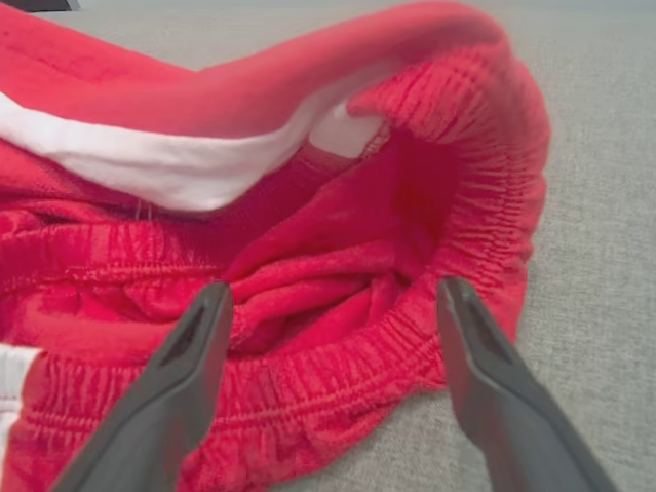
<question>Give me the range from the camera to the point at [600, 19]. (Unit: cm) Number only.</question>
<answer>27.1</answer>
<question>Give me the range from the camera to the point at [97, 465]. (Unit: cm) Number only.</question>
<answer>6.7</answer>
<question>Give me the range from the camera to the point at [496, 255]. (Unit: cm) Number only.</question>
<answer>13.5</answer>
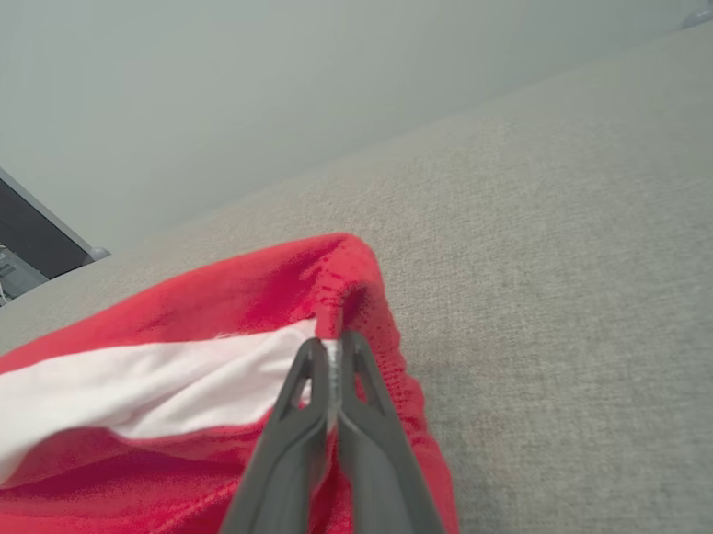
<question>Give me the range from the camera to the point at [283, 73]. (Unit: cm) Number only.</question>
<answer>53.9</answer>
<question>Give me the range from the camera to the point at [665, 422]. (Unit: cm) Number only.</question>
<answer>11.9</answer>
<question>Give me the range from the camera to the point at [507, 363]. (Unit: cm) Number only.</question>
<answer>14.8</answer>
